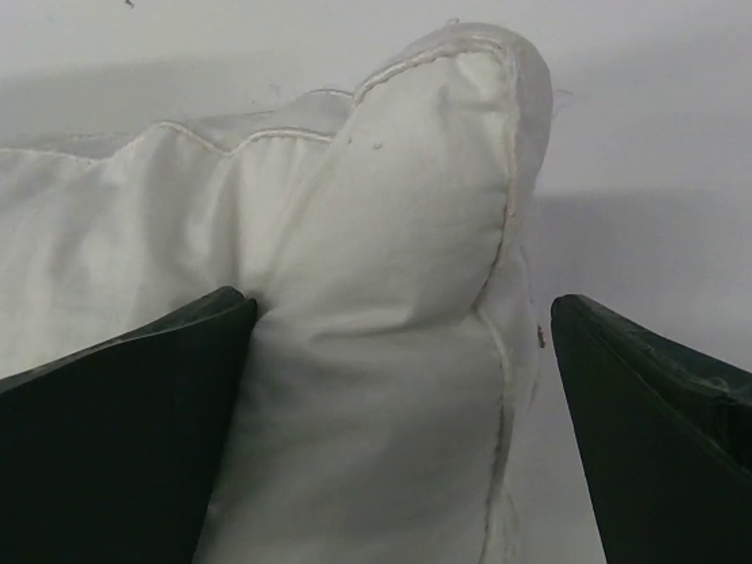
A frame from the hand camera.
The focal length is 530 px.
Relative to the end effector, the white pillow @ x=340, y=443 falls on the left.
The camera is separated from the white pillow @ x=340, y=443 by 13 centimetres.
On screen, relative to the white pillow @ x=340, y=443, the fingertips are higher.
